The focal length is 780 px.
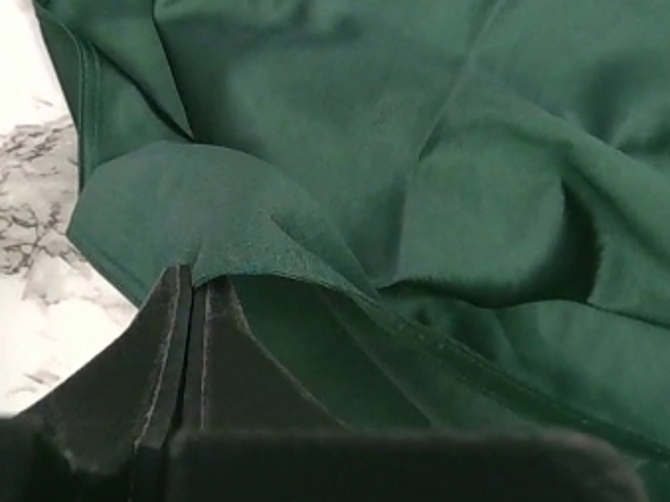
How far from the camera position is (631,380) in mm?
297

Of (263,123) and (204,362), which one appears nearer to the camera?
(204,362)

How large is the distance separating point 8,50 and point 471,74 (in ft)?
0.600

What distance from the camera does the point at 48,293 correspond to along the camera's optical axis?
315 mm

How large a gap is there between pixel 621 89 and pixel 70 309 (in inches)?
9.09

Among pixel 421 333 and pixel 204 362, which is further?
pixel 421 333

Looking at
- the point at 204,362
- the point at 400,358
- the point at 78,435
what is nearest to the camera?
the point at 78,435

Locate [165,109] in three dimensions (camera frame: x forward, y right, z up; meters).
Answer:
(0.292, -0.066, 0.055)

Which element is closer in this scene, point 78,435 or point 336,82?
point 78,435

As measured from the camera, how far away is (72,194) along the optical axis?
0.308m

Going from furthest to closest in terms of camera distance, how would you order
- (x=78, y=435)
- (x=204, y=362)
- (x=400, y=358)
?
(x=400, y=358)
(x=204, y=362)
(x=78, y=435)

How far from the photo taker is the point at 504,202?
11.50 inches

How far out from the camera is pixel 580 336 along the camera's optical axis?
0.295 m

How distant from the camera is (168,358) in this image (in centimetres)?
9.7

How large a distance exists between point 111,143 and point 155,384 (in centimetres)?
21.9

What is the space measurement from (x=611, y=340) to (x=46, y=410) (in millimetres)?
251

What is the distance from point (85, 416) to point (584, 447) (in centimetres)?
5.6

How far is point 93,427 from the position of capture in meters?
0.074

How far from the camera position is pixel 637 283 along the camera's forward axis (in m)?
0.295

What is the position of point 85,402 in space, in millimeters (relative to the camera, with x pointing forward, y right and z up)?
(82, -27, -16)

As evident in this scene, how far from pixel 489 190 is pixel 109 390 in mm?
225

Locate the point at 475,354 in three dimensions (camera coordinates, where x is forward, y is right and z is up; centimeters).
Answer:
(29.3, 5.0, -3.7)

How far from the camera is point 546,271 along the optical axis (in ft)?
0.961
